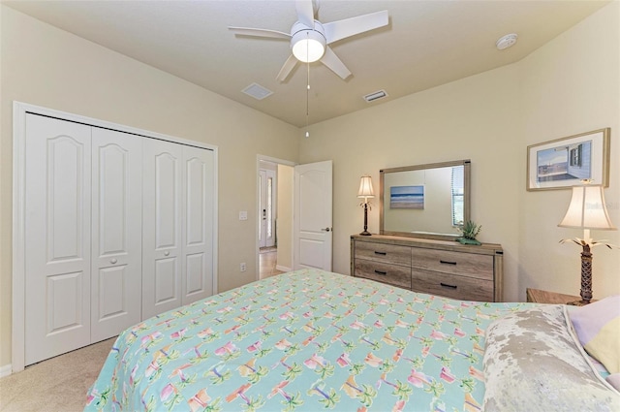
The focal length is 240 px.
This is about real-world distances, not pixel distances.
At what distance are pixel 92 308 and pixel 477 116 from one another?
4412mm

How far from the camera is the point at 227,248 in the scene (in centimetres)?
331

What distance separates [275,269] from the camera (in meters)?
5.01

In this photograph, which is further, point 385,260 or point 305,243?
point 305,243

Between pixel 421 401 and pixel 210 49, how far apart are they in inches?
115

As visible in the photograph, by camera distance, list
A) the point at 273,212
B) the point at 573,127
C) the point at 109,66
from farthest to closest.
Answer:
the point at 273,212 > the point at 109,66 > the point at 573,127

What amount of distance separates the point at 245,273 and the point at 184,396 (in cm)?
285

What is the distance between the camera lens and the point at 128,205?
7.97 feet

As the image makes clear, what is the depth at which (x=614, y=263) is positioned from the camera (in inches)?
65.2

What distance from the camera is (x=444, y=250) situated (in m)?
2.48

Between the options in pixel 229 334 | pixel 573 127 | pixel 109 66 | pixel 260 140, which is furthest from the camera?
pixel 260 140

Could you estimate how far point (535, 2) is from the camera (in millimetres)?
1724

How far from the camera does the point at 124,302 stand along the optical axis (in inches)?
94.7

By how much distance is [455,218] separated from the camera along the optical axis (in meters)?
2.78

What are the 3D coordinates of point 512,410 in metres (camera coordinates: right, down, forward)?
(0.55, 0.56, 0.65)

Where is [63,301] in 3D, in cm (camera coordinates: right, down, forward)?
(-214, 83, 206)

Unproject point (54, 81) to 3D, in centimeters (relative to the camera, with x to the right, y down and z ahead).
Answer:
(-218, -106, 202)

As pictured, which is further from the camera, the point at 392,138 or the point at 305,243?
the point at 305,243

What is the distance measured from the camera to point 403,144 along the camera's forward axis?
3.24m

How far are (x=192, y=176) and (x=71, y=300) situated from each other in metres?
1.60

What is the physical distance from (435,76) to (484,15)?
0.87 m

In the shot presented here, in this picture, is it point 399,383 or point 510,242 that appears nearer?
point 399,383

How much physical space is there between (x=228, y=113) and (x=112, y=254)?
215 centimetres
